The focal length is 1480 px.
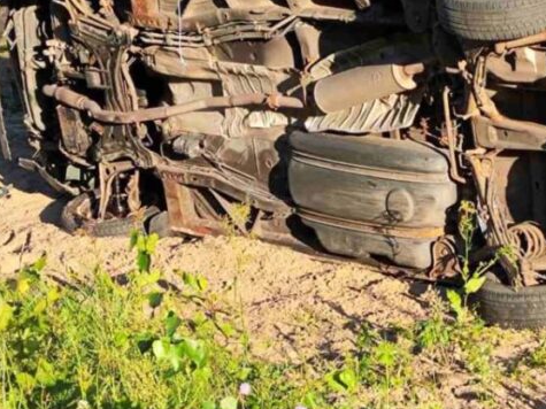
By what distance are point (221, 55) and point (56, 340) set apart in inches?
80.8

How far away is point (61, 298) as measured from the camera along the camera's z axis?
20.9 ft

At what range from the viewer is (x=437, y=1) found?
613 centimetres

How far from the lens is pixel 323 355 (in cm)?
642

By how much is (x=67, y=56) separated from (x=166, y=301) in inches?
67.3

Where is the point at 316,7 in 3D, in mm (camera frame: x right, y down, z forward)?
(205, -925, 6916)

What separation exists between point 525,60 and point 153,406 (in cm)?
233

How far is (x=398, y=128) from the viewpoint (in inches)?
266

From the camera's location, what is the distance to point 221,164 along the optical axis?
7499mm

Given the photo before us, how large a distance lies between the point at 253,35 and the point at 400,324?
5.20 feet

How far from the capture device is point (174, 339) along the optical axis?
5.08m

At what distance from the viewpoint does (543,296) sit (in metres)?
6.37

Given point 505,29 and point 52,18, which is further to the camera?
point 52,18

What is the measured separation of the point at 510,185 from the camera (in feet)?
21.9

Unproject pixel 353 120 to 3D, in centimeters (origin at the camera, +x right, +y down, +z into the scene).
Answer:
(37, -39, 687)

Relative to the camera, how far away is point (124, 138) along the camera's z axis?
25.6ft

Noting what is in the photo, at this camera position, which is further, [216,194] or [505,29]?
[216,194]

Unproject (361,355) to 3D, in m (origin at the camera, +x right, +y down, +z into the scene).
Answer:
(0.38, 0.65, 6.34)

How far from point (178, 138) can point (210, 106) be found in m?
0.32

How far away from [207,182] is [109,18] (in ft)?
3.25

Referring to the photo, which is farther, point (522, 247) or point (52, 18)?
point (52, 18)
